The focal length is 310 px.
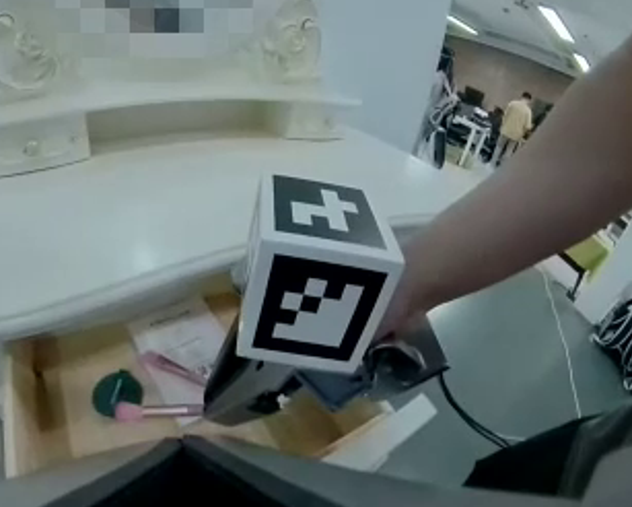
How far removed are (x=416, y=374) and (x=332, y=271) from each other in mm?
130

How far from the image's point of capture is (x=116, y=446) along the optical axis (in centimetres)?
21.9

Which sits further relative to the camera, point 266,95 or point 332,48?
point 332,48

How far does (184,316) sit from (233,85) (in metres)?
0.45

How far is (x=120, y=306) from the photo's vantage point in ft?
0.75

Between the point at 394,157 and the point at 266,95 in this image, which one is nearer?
the point at 266,95

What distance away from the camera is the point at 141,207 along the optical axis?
315 millimetres

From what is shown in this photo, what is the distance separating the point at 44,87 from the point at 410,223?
61.6 centimetres

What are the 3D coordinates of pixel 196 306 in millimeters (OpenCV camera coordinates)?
(-154, 70, 388)

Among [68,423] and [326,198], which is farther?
[68,423]

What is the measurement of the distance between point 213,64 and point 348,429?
0.64 metres

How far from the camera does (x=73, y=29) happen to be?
34.1cm

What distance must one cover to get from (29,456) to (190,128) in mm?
602

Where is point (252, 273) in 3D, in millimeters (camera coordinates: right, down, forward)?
(-27, 8, 134)

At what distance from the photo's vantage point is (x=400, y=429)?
0.24 meters

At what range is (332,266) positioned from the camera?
0.14 metres

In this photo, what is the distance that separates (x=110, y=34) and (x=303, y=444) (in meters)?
0.66

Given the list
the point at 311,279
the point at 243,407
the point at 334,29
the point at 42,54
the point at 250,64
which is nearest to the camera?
the point at 311,279

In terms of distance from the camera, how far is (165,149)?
18.68 inches

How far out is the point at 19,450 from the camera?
0.13 m

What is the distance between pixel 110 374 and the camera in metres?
0.27

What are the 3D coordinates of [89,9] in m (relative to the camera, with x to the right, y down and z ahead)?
(-0.307, -0.413, 0.342)

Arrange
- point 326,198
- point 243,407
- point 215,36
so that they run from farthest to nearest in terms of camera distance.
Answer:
1. point 215,36
2. point 243,407
3. point 326,198
